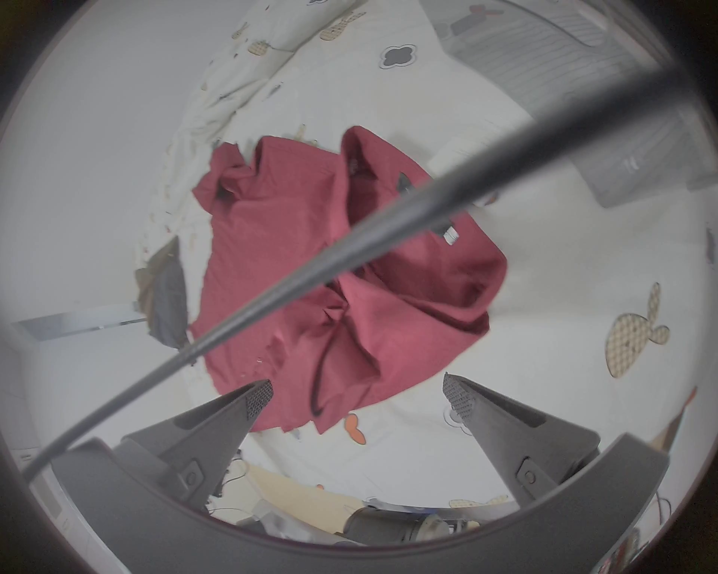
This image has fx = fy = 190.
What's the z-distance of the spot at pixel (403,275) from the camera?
5.8 inches
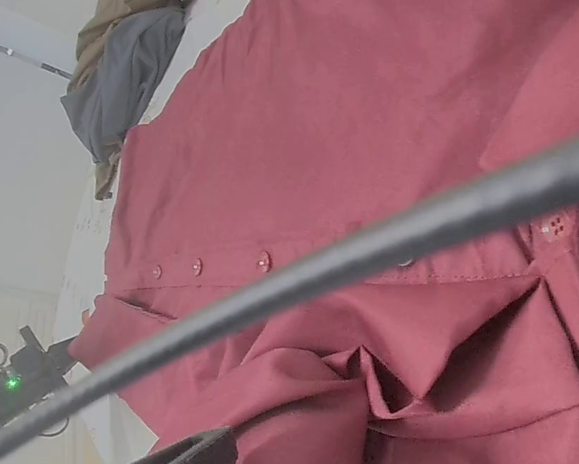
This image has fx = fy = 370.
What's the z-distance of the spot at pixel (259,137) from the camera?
9.6 inches
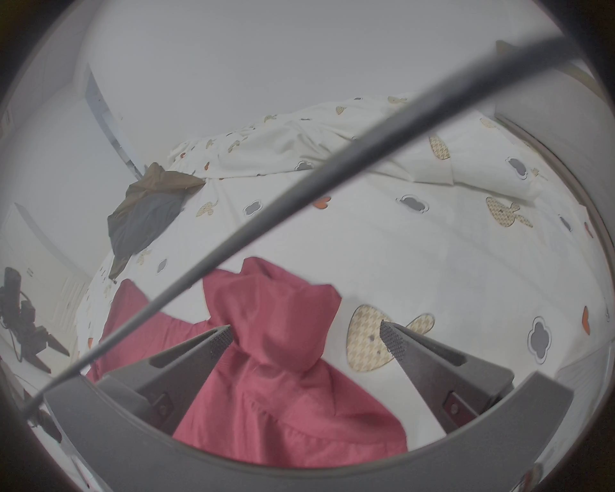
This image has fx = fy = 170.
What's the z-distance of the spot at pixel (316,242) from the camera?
8.4 inches
